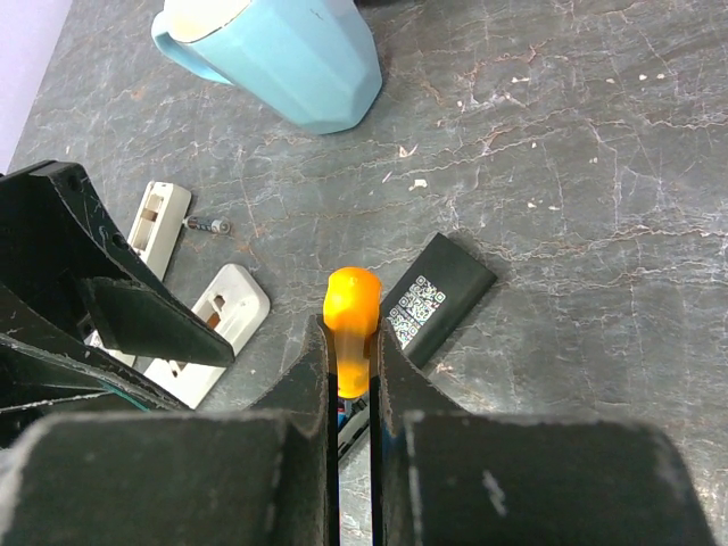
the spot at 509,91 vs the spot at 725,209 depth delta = 0.062 m.
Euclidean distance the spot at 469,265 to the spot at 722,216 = 0.103 m.
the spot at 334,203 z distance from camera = 0.282 m.
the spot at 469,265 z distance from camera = 0.212 m.
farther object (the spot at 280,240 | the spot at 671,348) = The spot at 280,240.
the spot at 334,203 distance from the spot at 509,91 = 0.119 m.
